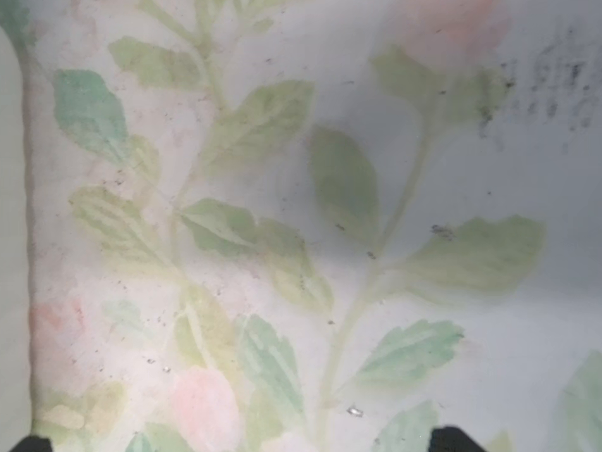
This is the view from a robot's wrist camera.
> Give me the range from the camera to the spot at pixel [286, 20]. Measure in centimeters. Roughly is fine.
18 cm
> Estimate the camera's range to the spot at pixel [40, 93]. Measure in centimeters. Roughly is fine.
19 cm
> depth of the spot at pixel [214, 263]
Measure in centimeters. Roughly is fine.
19 cm
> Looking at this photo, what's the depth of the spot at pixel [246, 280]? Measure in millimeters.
190 mm
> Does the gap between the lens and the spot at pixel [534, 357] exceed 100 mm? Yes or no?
yes
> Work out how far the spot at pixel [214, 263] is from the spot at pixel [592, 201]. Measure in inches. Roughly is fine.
6 in
